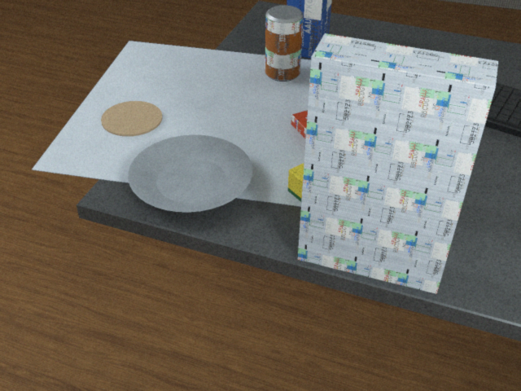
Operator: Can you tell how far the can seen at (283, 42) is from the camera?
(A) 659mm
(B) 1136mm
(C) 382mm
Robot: B
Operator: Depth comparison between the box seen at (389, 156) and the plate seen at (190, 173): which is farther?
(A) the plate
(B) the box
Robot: A
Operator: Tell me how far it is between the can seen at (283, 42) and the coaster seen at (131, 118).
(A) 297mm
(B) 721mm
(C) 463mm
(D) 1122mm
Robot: A
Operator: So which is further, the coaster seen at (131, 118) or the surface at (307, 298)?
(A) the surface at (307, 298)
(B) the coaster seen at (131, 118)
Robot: A
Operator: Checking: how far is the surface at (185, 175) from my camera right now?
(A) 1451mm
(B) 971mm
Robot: B
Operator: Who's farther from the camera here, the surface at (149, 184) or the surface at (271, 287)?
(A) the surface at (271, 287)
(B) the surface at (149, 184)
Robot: A
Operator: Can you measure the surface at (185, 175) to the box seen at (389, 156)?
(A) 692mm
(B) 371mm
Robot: B
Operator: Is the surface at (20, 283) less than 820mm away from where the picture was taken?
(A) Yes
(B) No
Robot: B
